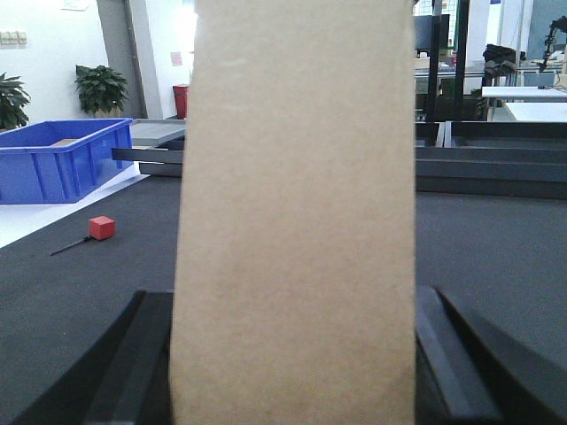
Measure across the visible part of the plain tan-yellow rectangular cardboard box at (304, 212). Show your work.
Actual span ≈ 4.7 cm
Endpoints: (180, 212), (414, 212)
Apparent span = 414 - 180 = 234 px
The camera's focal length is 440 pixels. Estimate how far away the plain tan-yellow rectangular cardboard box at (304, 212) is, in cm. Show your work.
Distance = focal length * actual span / apparent span = 440 * 4.7 / 234 = 8.8 cm
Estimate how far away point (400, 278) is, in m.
0.09
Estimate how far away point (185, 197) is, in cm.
9.0
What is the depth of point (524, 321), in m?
0.59
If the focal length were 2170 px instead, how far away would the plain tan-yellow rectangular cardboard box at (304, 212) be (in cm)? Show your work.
Distance = focal length * actual span / apparent span = 2170 * 4.7 / 234 = 43.6 cm
